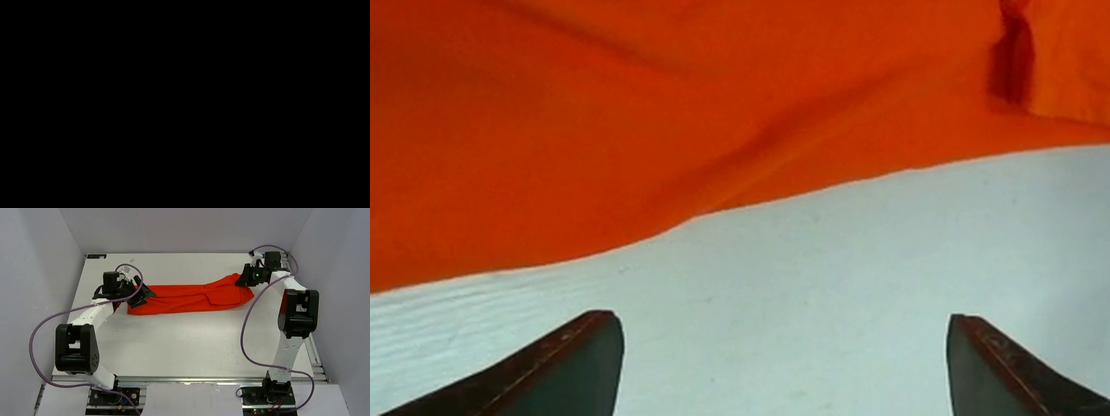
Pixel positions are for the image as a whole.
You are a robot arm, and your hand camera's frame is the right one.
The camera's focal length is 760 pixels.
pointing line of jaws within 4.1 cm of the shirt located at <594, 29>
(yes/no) No.
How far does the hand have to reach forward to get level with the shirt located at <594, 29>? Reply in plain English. Looking down the gripper's axis, the fingertips are behind the shirt located at <594, 29> by 11.3 cm.
